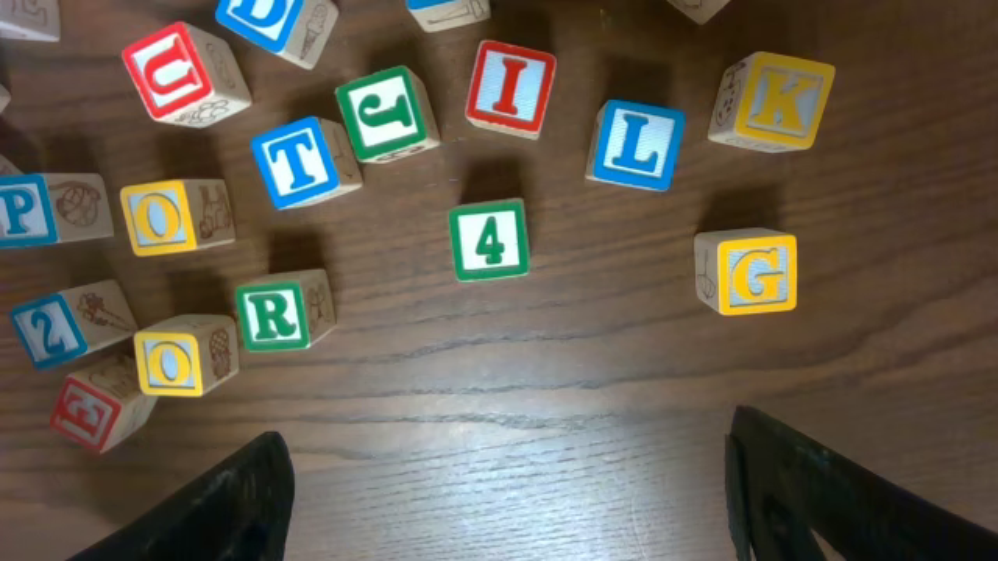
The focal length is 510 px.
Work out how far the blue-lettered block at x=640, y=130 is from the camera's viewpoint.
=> Depth: 19.0 cm.
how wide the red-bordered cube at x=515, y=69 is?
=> That'd be about 3.0 cm.
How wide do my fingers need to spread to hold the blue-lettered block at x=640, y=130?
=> Best guess: 3.2 cm.
